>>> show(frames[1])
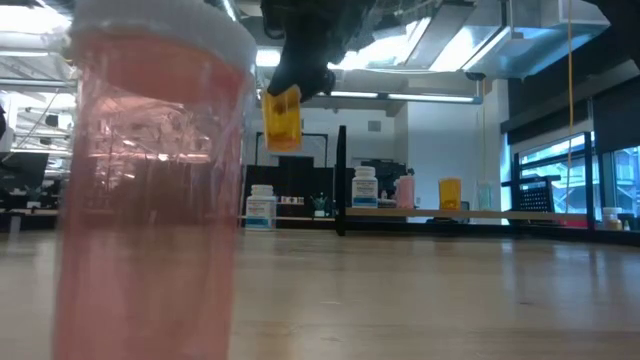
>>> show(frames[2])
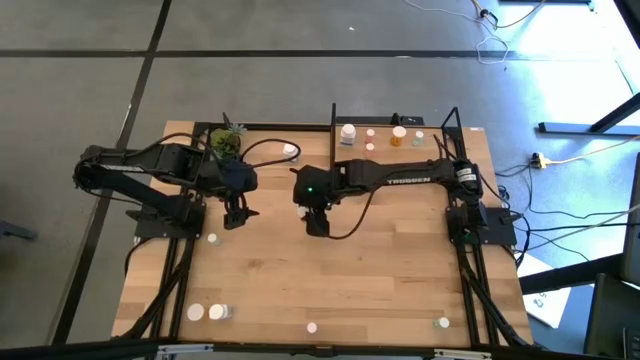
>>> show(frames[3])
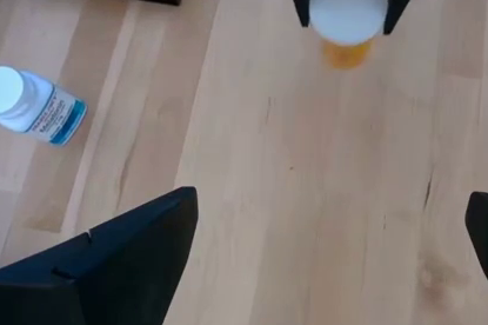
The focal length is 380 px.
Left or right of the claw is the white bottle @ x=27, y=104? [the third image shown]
Left
